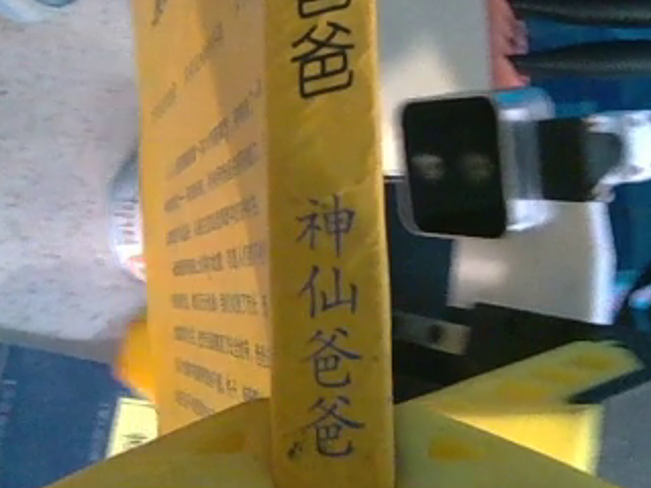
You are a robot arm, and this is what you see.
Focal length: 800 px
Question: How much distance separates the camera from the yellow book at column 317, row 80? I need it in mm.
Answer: 74 mm

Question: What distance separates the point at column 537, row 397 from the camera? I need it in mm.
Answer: 146 mm

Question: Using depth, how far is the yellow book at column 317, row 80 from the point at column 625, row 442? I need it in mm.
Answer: 102 mm

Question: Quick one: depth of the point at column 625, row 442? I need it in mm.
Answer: 144 mm

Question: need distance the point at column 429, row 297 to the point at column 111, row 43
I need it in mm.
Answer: 258 mm

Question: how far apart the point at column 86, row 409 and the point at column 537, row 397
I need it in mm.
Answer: 286 mm

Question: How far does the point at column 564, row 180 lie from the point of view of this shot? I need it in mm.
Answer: 221 mm

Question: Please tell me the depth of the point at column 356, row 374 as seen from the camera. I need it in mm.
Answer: 74 mm

